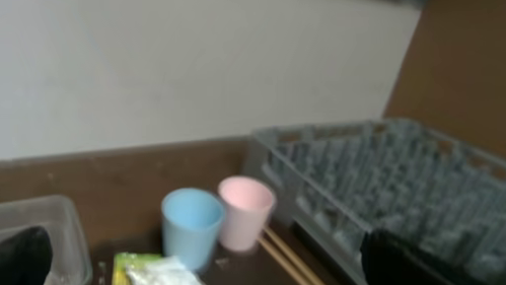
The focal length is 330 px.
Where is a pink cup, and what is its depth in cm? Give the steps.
Pixel: (245, 195)
Endpoints: (246, 177), (246, 250)
Span in pixels = 250 - 177 = 73 px
Real span ≈ 9.9 cm
Distance = focal length · real span / span in pixels = 330 · 9.9 / 73 = 44.8 cm
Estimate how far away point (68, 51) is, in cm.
55.3
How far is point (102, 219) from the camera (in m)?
0.485
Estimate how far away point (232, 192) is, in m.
0.475
